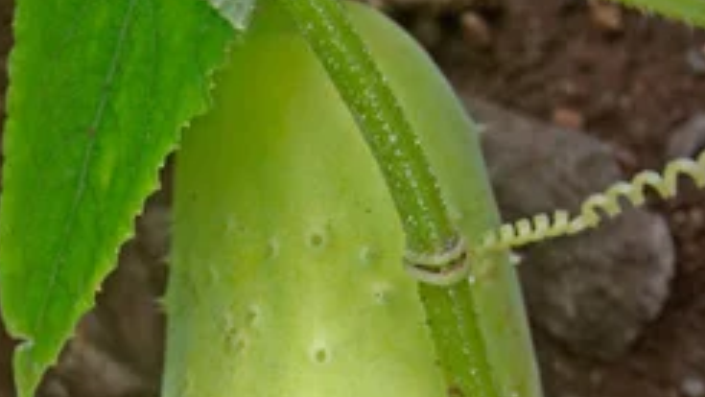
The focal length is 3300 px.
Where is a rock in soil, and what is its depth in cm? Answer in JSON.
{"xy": [591, 263], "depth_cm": 49.2}
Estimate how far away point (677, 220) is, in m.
0.50
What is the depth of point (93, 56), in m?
0.42
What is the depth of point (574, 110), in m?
0.51
